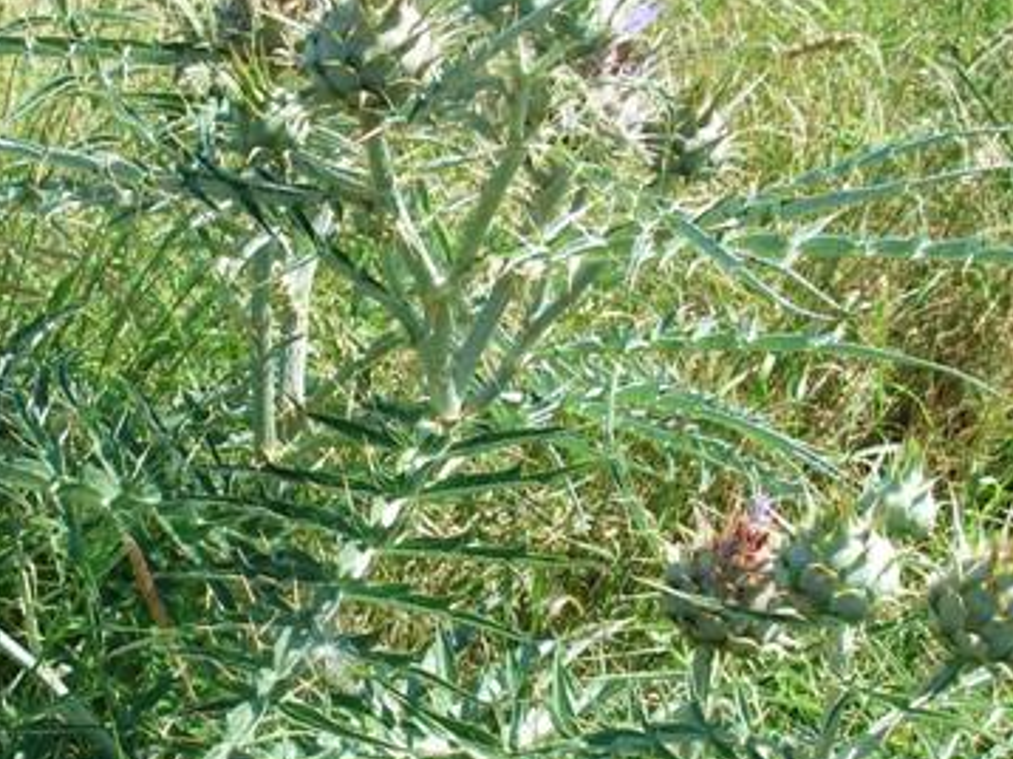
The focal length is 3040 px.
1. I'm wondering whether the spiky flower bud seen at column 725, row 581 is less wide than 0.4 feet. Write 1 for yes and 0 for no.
1
